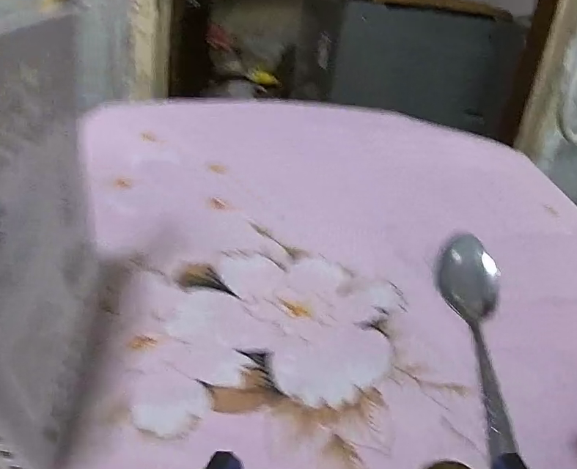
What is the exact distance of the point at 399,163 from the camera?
0.357 m

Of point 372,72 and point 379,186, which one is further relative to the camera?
point 372,72

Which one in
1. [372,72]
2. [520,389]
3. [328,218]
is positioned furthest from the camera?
[372,72]

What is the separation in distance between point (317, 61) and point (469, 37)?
1.319 ft

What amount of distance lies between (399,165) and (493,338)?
0.191 m

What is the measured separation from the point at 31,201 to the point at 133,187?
0.547ft

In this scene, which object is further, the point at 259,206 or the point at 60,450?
the point at 259,206

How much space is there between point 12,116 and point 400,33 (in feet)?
3.435

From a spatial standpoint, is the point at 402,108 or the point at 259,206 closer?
the point at 259,206

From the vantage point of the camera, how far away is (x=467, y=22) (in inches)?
39.08

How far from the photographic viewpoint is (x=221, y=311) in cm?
20.1

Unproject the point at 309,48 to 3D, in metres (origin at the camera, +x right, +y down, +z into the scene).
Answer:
(0.042, -0.558, 1.266)

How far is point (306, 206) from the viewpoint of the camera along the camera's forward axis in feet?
0.931

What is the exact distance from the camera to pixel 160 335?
0.613 feet

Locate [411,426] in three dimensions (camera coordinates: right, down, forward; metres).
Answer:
(0.045, 0.070, 0.151)

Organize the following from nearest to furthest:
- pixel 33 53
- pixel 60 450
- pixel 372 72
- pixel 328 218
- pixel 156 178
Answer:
pixel 33 53 < pixel 60 450 < pixel 328 218 < pixel 156 178 < pixel 372 72

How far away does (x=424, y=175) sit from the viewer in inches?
13.66

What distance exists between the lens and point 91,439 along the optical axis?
0.460 ft

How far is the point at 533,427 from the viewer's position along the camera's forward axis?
5.89 inches

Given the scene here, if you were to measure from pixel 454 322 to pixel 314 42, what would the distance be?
1165 mm

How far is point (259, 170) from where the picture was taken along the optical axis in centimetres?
31.8

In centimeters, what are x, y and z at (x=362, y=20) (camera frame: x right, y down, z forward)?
(14.7, -51.2, 96.8)

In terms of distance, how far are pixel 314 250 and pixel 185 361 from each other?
3.89 inches
